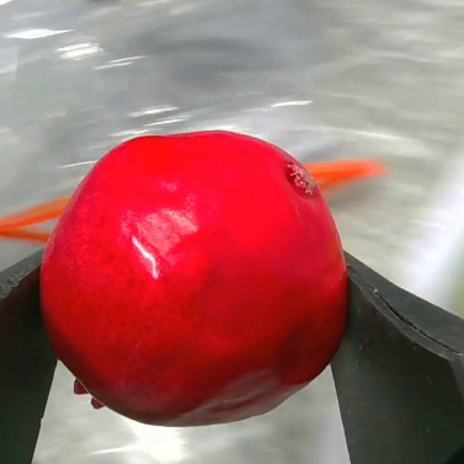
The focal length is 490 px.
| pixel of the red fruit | <192, 273> |
